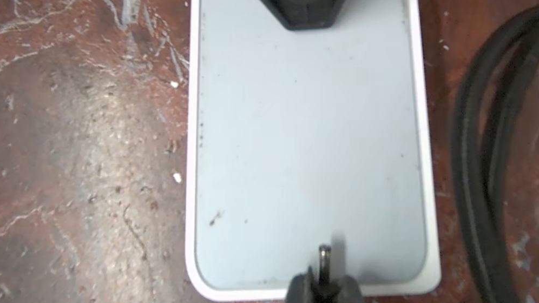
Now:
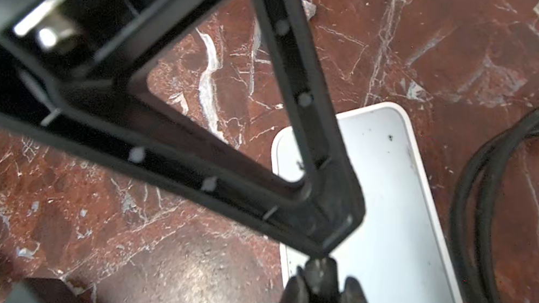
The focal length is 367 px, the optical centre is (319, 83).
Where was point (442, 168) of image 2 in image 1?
[436, 41]
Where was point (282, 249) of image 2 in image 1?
[192, 105]
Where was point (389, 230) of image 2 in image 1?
[357, 103]
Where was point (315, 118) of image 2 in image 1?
moved
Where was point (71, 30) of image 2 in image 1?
moved
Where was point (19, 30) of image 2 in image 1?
out of view
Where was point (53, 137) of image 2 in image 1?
moved
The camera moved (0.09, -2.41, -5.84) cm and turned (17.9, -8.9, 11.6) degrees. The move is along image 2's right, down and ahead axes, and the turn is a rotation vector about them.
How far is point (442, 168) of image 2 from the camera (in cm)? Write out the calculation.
Match in image 1: (436, 41)
Lens distortion: small
Corrected for the turn = (436, 41) rotated by (-17.9, 8.9, -11.6) degrees = (503, 127)
Disparity in x = 503 - 442 = 61 px
Pixels from centre = 503 - 319 = 184 px
Depth = (focal length * move right - pixels from centre * move ahead) / disparity = (367 * 0.09 - 184 * (-5.84)) / 61 = (33.03 - (-1074.56)) / 61 = 1107.59 / 61 = 18.2 cm
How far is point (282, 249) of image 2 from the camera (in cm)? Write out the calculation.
Match in image 1: (192, 105)
Lens distortion: small, but non-square pixels can throw off triangulation
Depth: about 18.1 cm
